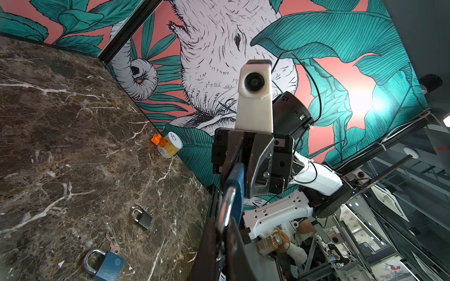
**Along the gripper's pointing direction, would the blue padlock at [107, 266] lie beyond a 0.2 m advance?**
No

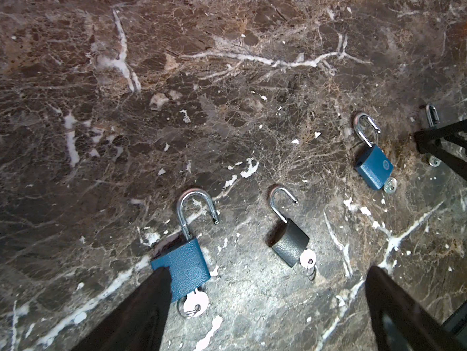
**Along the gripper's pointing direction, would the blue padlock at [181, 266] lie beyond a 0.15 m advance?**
No

